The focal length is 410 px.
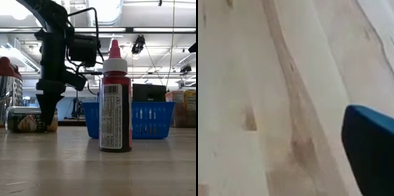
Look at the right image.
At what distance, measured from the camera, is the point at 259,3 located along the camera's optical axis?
0.427 m

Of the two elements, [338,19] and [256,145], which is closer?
[256,145]

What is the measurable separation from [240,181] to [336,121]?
10.4 cm

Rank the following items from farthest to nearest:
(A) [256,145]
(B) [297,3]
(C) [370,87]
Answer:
(B) [297,3] > (C) [370,87] > (A) [256,145]

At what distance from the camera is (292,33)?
0.416m

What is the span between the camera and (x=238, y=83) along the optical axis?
0.359 meters

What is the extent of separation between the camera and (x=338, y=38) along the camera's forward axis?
42.9cm

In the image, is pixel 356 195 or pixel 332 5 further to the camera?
pixel 332 5

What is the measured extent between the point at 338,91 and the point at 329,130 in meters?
0.044

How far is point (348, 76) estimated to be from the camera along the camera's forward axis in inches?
15.84

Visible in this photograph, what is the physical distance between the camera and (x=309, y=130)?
1.162 feet

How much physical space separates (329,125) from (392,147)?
0.876 feet

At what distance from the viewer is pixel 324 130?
35.9cm

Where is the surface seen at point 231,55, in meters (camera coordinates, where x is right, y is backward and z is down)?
(-0.059, -0.375, -0.038)

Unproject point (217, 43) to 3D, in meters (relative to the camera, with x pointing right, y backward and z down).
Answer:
(-0.073, -0.379, -0.051)

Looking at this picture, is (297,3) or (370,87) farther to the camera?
(297,3)

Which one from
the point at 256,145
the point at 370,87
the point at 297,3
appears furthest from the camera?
the point at 297,3

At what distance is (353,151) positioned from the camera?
0.113 metres

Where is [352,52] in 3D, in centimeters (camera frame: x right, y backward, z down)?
(5.1, -42.3, -4.5)

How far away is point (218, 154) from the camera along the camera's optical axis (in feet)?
1.034

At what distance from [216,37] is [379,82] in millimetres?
156

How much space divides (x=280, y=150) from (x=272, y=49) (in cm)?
10.5

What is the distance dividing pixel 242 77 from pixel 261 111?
1.45 inches
